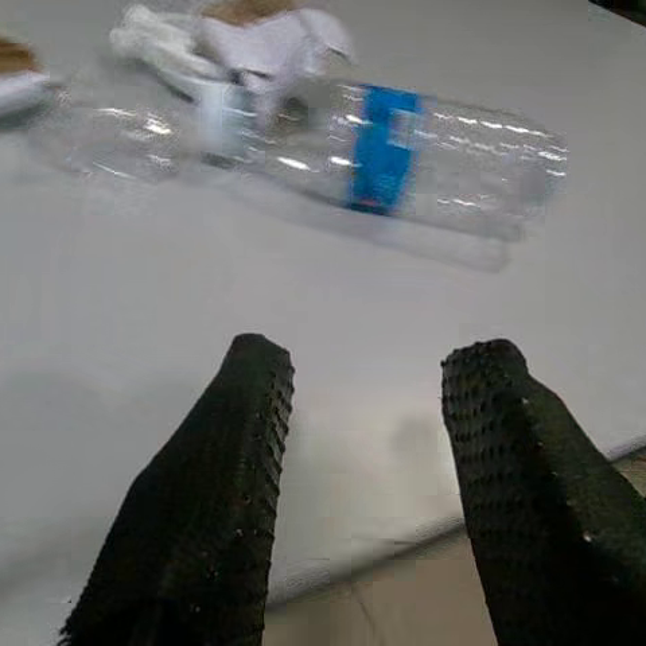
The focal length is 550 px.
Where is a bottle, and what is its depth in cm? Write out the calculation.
Location: (370, 148)
Edges: (272, 127), (552, 187)
Size in the image = sqrt((552 - 272)^2 + (187 - 127)^2) = 286 px
Real size: about 12.3 cm
Depth = focal length * real size / size in the image = 550 * 12.3 / 286 = 23.7 cm
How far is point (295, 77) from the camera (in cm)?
26.4
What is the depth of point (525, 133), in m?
0.230
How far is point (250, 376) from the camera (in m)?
0.083
